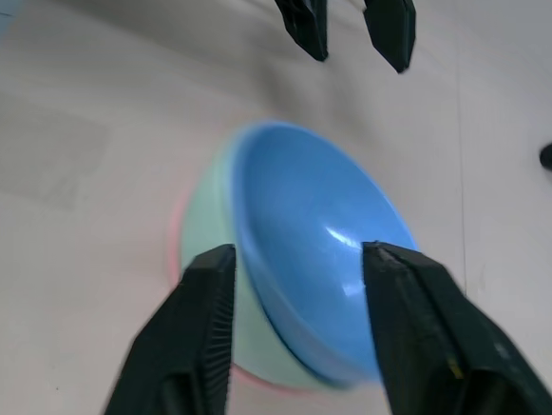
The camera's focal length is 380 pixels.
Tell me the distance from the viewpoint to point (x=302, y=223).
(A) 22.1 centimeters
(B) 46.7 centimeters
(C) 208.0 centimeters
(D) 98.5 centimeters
(A) 22.1 centimeters
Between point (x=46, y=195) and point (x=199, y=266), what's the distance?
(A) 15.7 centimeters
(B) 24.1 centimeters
(A) 15.7 centimeters
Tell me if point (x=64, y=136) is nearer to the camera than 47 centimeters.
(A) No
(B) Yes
(B) Yes
